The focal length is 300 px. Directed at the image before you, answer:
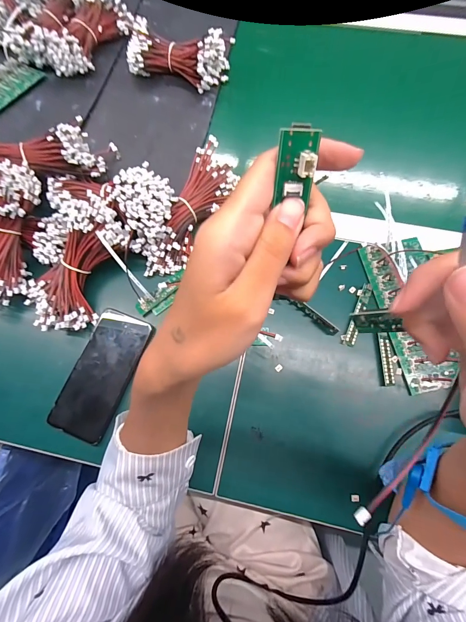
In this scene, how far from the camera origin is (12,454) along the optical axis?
0.51 m

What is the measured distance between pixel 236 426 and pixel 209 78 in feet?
1.75

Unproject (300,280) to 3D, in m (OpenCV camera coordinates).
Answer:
(0.034, -0.015, 0.152)

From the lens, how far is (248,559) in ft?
1.33

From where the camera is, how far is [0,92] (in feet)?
1.62

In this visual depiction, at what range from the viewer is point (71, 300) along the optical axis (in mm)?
383

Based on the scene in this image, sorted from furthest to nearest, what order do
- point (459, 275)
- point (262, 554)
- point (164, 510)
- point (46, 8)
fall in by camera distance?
point (46, 8)
point (262, 554)
point (164, 510)
point (459, 275)

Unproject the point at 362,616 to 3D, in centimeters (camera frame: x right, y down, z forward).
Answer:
(13.4, 31.5, 31.4)

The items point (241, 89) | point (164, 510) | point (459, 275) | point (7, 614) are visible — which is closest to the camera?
point (459, 275)

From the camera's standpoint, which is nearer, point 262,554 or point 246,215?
point 246,215

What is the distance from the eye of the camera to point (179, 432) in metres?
0.25

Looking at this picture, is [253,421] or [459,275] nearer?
[459,275]

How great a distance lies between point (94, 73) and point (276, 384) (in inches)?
23.20

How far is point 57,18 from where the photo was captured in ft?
1.66

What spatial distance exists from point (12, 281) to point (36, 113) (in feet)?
0.96

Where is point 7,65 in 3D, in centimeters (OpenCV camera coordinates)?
(-37.8, -41.2, 51.1)

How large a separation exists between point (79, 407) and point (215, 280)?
0.32 metres

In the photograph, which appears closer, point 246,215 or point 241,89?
point 246,215

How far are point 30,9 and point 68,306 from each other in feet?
1.72

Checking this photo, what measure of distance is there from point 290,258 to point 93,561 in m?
0.25

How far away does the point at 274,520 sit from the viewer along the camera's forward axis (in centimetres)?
42.7

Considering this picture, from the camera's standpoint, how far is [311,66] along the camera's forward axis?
763 millimetres

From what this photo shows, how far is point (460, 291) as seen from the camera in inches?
4.68
